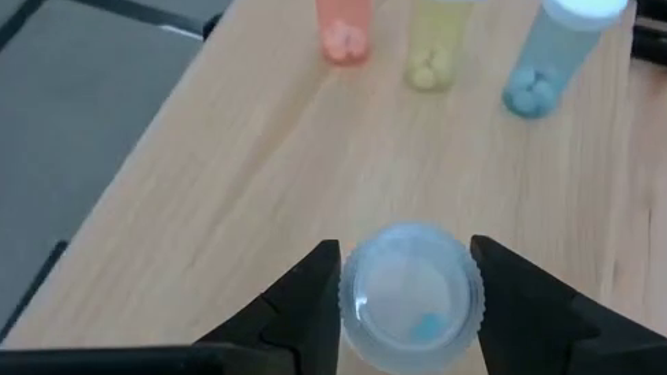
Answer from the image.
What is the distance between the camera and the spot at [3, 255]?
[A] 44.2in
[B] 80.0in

[A] 44.2in

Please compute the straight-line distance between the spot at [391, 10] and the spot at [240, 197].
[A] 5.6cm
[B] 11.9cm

[B] 11.9cm

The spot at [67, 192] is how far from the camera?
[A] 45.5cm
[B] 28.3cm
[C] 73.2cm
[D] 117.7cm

[D] 117.7cm

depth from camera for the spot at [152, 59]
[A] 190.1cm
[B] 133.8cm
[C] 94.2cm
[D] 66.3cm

[B] 133.8cm

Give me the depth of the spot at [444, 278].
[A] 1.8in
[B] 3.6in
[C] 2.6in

[B] 3.6in

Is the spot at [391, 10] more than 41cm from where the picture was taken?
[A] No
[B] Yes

[A] No

